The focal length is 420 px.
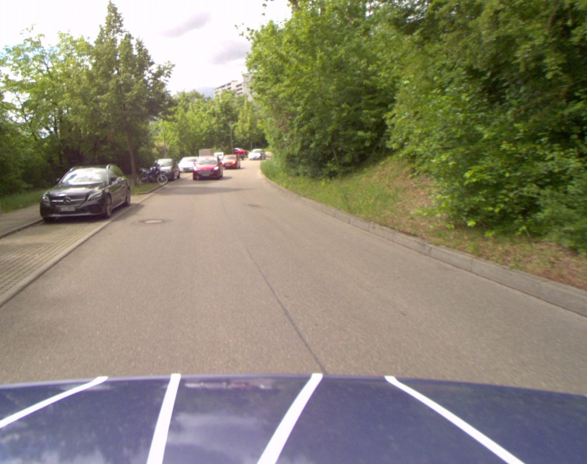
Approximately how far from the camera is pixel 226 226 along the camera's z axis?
410 inches

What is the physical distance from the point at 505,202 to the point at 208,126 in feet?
186

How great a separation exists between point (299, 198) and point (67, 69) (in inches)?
665

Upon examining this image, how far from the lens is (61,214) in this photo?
948 cm

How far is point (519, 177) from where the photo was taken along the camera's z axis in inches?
256

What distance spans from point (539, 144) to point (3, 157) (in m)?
15.4

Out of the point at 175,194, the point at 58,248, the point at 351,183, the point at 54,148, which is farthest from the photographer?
the point at 54,148

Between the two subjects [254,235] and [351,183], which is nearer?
[254,235]

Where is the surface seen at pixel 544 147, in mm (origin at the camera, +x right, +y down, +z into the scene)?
(2854, -1070, 5941)

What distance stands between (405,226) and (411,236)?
746 millimetres

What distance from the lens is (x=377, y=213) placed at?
1018cm

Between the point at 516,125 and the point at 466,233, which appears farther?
the point at 466,233

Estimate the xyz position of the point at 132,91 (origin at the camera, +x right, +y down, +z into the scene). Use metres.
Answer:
(-7.32, -6.34, 17.46)

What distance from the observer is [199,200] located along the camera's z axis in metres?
16.2

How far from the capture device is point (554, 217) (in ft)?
19.6

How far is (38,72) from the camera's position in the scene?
22617 millimetres

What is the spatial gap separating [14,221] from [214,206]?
642cm

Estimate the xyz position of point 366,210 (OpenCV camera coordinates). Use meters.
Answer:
(1.57, -0.55, 10.85)

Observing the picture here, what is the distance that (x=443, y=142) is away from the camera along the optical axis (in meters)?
8.23

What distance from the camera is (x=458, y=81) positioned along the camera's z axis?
7.52 m

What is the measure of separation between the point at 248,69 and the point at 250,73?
358mm

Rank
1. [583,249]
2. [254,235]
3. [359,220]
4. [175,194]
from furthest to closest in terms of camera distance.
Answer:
1. [175,194]
2. [359,220]
3. [254,235]
4. [583,249]
